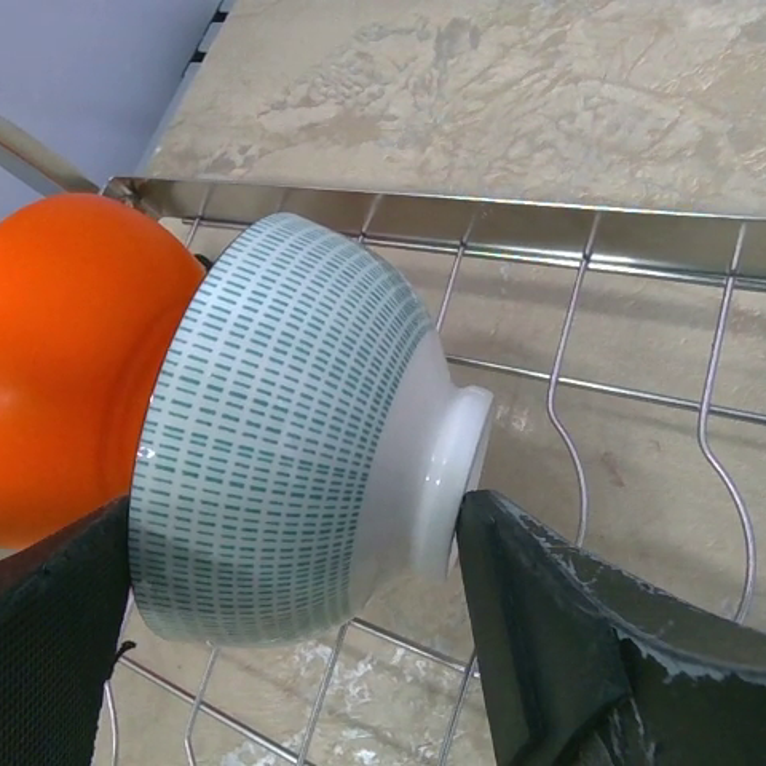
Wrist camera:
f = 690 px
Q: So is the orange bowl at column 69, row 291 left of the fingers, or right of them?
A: Hmm, left.
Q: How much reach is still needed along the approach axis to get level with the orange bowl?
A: Still 4.7 cm.
